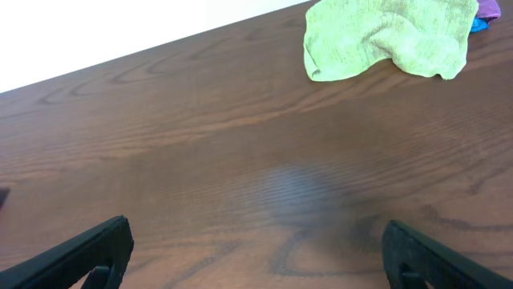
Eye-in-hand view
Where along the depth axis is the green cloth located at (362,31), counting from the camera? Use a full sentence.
The camera sees the green cloth located at (362,31) at a depth of 41.3 centimeters.
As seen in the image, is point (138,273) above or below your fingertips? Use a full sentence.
In the image, point (138,273) is below the fingertips.
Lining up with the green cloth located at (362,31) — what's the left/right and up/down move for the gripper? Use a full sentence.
To point right at the green cloth located at (362,31), I need to shift 17.1 centimeters to the right and 6.2 centimeters up.
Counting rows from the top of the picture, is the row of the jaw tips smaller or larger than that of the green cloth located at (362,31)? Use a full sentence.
The row number is larger for the jaw tips.
